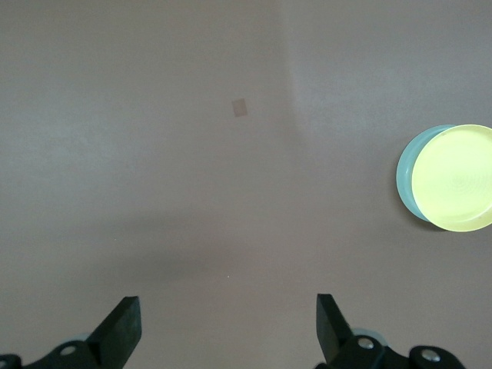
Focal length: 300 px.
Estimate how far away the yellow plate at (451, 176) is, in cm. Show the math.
Actual span ≈ 18.2 cm
Edge pixels: (452, 127), (452, 230)
Span in the image = 230 - 127 = 103 px
Distance from the camera = focal length × actual span / span in the image = 300 × 18.2 / 103 = 53.0 cm
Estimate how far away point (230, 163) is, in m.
0.55
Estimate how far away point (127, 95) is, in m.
0.54
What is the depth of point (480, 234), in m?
0.55
